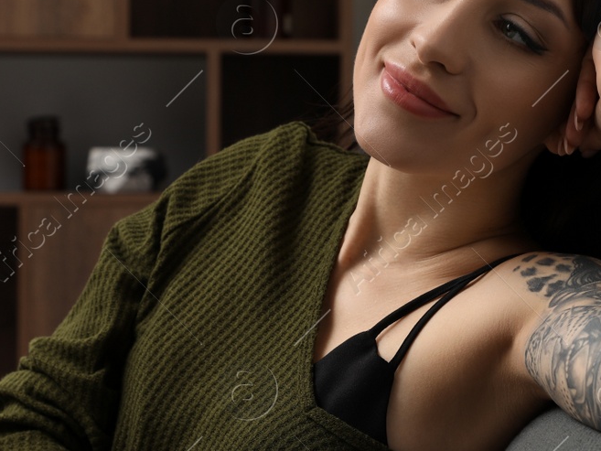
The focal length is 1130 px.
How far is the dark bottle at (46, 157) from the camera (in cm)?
293.9
